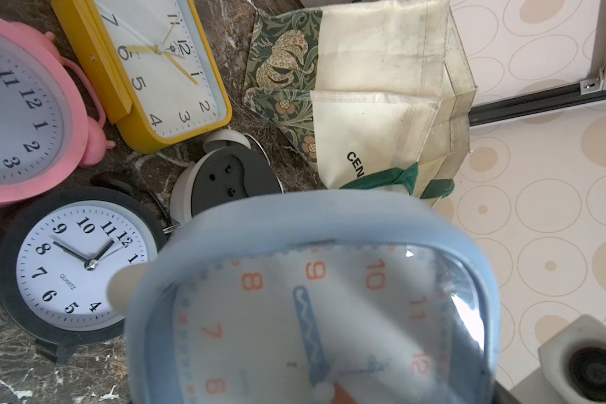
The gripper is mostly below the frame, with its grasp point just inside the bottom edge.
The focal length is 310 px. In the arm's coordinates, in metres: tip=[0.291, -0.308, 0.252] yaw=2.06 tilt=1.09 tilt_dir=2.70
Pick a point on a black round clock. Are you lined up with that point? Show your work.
Black round clock: at (86, 232)
Going straight down, the gripper lands at: (61, 321)
Offset right in the picture ~ 0.012 m
Offset up in the picture ~ 0.057 m
Picture right, in the arm's axes = (cos(yaw), sin(yaw)) = (cos(2.06), sin(2.06)) = (-0.470, 0.883)
Picture up, in the arm's axes = (-sin(yaw), cos(yaw)) = (-0.883, -0.470)
Move = offset right * picture right + offset up * picture up = 0.012 * (-0.470, 0.883) + 0.057 * (-0.883, -0.470) = (-0.056, -0.016) m
Goal = tip + move = (0.291, -0.308) + (-0.056, -0.016) = (0.235, -0.324) m
Distance to move = sqrt((-0.056)**2 + (-0.016)**2) = 0.058 m
Lined up (within 0.02 m)? 0.058 >= 0.02, so no
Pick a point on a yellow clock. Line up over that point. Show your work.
Yellow clock: at (123, 6)
Going straight down, the gripper lands at: (61, 321)
Offset right in the picture ~ 0.026 m
Offset up in the picture ~ 0.229 m
Picture right, in the arm's axes = (cos(yaw), sin(yaw)) = (cos(2.06), sin(2.06)) = (-0.470, 0.883)
Picture up, in the arm's axes = (-sin(yaw), cos(yaw)) = (-0.883, -0.470)
Move = offset right * picture right + offset up * picture up = 0.026 * (-0.470, 0.883) + 0.229 * (-0.883, -0.470) = (-0.214, -0.085) m
Goal = tip + move = (0.291, -0.308) + (-0.214, -0.085) = (0.077, -0.393) m
Distance to move = sqrt((-0.214)**2 + (-0.085)**2) = 0.230 m
Lined up before the move (within 0.02 m)? 0.230 >= 0.02, so no
